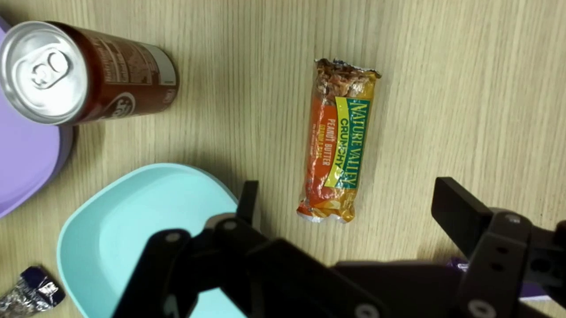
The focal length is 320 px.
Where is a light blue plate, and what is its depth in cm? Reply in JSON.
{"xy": [146, 212], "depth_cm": 29.5}
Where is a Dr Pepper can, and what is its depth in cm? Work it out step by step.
Location: (128, 79)
Endpoints: (89, 30), (89, 121)
Size in pixels = 121 − 30 = 91 px
Real size ≈ 5.1 cm
Depth = focal length × real size ÷ size in pixels = 320 × 5.1 ÷ 91 = 17.9 cm
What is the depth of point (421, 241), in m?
0.266
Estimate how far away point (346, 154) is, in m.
0.235
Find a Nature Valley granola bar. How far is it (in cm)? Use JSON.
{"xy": [338, 141], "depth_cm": 23.4}
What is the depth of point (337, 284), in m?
0.077
